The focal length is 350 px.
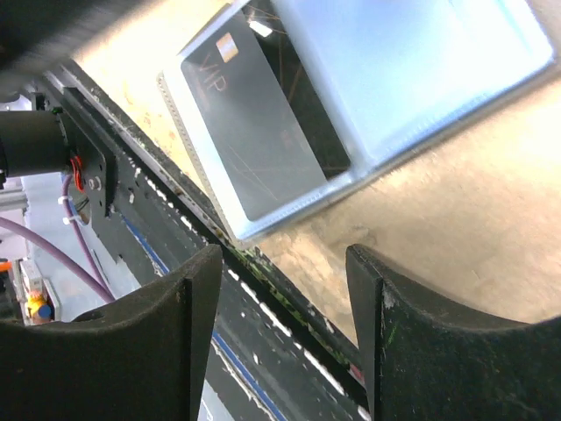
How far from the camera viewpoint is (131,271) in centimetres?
32.8

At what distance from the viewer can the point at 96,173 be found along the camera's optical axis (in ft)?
1.05

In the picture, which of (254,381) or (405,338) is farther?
(254,381)

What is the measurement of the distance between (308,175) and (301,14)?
61 mm

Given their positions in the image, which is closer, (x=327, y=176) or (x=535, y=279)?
(x=535, y=279)

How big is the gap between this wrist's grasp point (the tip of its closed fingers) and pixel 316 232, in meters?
0.02

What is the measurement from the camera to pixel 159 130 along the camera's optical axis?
0.25 metres

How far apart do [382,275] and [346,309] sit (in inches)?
2.56

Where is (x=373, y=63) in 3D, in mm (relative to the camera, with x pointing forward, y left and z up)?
(113, -29, 50)

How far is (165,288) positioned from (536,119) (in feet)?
0.38

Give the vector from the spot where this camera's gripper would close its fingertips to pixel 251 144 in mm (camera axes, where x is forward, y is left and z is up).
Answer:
(3, 14, 47)

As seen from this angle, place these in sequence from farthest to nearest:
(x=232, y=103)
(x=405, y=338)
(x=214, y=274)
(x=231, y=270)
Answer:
(x=231, y=270) > (x=232, y=103) > (x=214, y=274) > (x=405, y=338)

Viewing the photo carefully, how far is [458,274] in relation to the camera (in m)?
0.12

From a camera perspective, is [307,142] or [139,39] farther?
[139,39]

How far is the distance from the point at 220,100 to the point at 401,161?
0.09 meters

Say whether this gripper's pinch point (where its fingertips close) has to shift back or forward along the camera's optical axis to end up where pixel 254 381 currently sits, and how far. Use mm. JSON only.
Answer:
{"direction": "forward", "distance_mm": 75}

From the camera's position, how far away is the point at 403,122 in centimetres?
11.1

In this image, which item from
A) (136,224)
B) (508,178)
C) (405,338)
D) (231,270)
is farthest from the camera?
(136,224)

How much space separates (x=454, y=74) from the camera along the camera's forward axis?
97mm

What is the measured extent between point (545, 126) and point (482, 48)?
0.03 m

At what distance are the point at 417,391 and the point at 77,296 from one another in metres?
0.57

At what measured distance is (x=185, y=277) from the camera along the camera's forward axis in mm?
103

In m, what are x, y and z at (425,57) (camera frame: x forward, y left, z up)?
(0.101, -0.041, 0.047)

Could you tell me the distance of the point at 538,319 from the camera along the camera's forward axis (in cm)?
10.8

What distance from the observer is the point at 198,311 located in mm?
108

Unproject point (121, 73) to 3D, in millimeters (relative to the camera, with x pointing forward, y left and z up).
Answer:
(269, 130, 112)

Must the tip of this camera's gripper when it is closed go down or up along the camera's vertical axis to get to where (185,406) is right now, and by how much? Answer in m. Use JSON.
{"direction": "down", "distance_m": 0.038}
